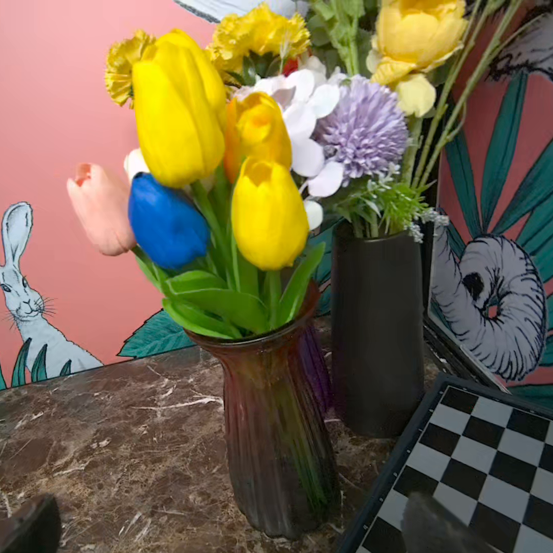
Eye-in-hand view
Give the up/down error between the gripper's forward axis and the blue tulip near (168, 222), measured in the wrist camera view. In cm, please. A rough figure will do.
=> 5 up
Which way and how far, horizontally and vertically, to line the fingers up with the lilac pompom bloom near (361, 125) in cm? A rough figure will do.
=> 8 right / 9 up
fingertips—the black cylindrical vase near (376, 326) distance in cm? A rough figure will do.
=> 26
Relative to the gripper, where exactly is the yellow tulips near (178, 105): left/right, above/below, ahead/behind in cm? A rough figure will do.
=> 2 left / 10 up / 10 forward
Left or right: where is the blue tulip near (168, 222) relative to the jaws?
=> left
State the lateral offset of the black-and-white chequered board near (486, 476) with respect to the gripper tips. In cm, please. A rough figure will do.
=> 21 right
